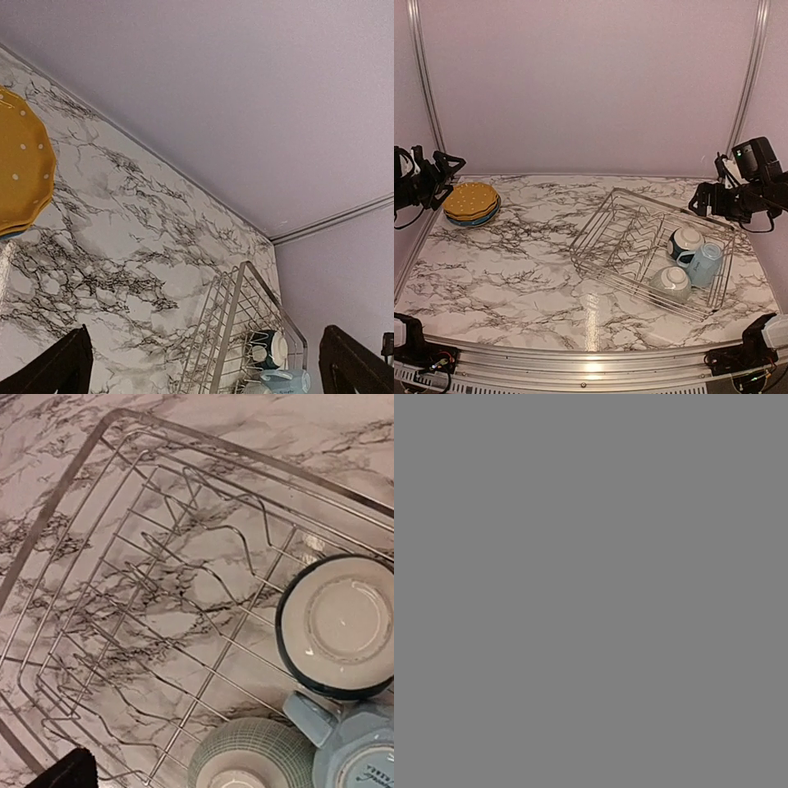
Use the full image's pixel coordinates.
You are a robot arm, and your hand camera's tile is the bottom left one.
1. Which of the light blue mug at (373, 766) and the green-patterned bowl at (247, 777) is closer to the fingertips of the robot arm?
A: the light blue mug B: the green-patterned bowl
A: the light blue mug
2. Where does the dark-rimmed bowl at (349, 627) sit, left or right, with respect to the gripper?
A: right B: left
A: right
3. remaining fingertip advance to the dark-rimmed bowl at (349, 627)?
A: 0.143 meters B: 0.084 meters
A: 0.143 meters
